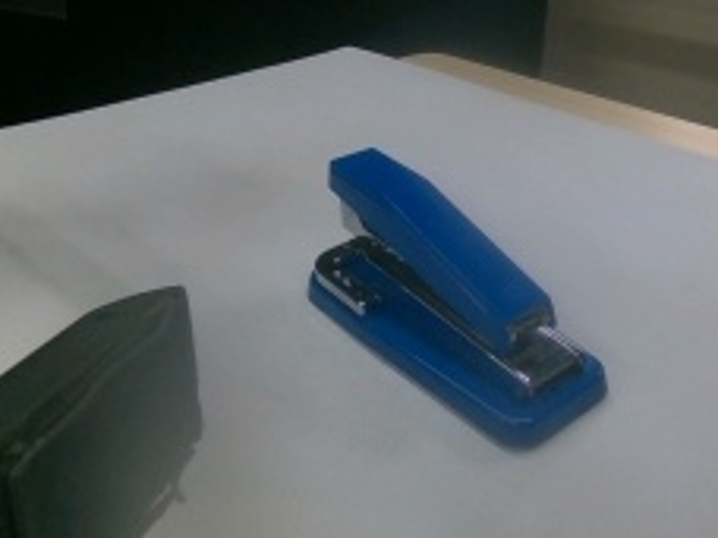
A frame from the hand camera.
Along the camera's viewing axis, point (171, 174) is 431 millimetres out.
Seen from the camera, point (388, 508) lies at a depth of 205 millimetres.
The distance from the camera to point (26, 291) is 332 millimetres.
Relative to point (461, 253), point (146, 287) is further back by 86 millimetres.
